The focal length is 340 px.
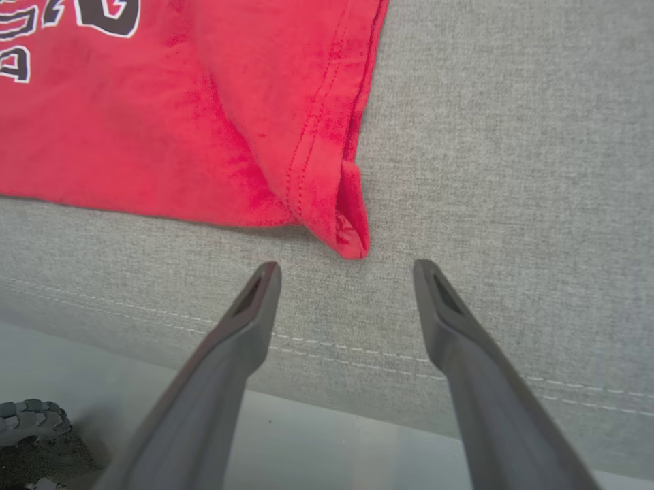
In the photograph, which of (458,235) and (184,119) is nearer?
(458,235)

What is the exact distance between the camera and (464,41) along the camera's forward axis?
0.431 feet

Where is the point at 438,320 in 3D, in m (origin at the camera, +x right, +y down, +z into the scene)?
(0.027, 0.018, 0.080)

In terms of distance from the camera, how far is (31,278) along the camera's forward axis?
0.610ft

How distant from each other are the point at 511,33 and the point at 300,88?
0.086 metres

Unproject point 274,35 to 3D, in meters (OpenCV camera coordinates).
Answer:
(-0.021, -0.085, 0.134)

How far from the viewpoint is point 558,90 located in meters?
0.119

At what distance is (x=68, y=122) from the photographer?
0.173 meters

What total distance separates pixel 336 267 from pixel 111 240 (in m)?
0.114

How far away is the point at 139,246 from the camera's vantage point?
0.159 m

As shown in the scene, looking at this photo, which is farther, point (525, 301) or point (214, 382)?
point (525, 301)

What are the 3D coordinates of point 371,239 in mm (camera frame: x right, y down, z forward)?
(17, -2, 128)

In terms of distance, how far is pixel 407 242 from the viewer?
0.408ft

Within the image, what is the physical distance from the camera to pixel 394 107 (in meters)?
0.133

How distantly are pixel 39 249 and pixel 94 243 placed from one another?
0.042m

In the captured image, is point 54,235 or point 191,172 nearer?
point 191,172

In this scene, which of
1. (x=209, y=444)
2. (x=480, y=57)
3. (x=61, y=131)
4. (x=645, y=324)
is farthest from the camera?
(x=61, y=131)

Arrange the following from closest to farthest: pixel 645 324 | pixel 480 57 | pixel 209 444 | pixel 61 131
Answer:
pixel 209 444
pixel 645 324
pixel 480 57
pixel 61 131

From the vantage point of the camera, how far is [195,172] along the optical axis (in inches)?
5.53

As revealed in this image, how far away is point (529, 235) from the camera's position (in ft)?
0.373

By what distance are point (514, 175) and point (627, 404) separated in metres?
0.085

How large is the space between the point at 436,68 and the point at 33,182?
8.08 inches

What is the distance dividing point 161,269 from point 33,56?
0.533 feet
